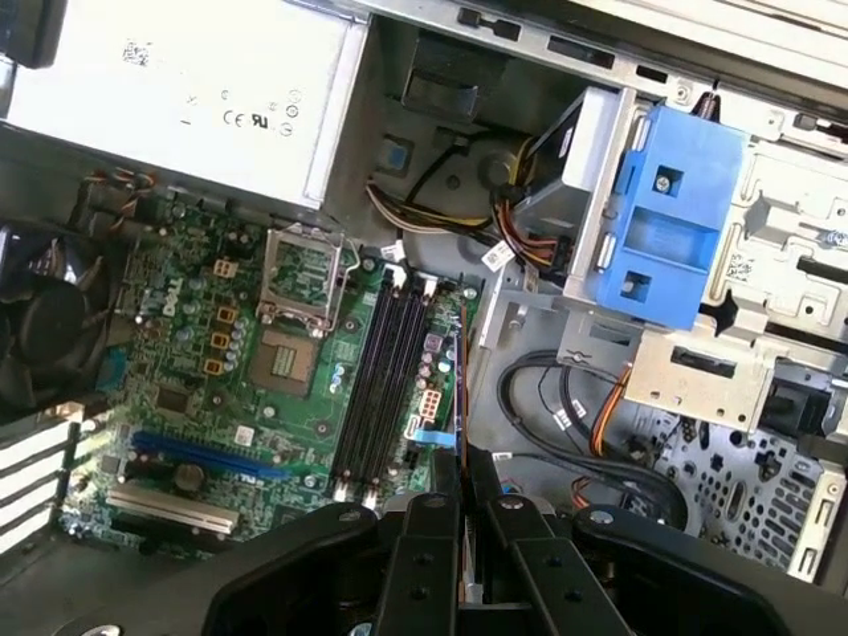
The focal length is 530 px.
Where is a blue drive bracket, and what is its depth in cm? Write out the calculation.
Location: (676, 184)
Endpoints: (635, 315), (697, 118)
Size in pixels = √((697 - 635)² + (315 - 118)²) = 207 px
True size ≈ 8.1 cm
Distance = focal length × true size / size in pixels = 530 × 8.1 / 207 = 20.7 cm
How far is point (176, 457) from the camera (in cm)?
36.5
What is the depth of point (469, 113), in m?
0.213
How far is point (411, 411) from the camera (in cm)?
36.5
